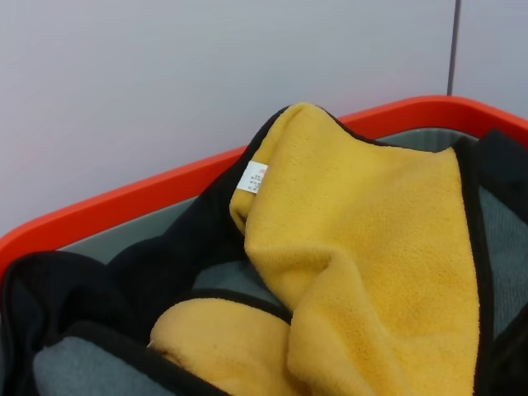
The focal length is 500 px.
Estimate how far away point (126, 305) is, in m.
0.351
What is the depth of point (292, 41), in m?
0.377
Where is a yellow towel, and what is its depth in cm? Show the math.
Location: (355, 226)
Opposite edges: (246, 249), (470, 249)
Size in pixels = 470 - 246 = 224 px
Actual size: about 12.1 cm
Distance = focal length * actual size / size in pixels = 500 * 12.1 / 224 = 27.0 cm
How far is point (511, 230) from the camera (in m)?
0.273
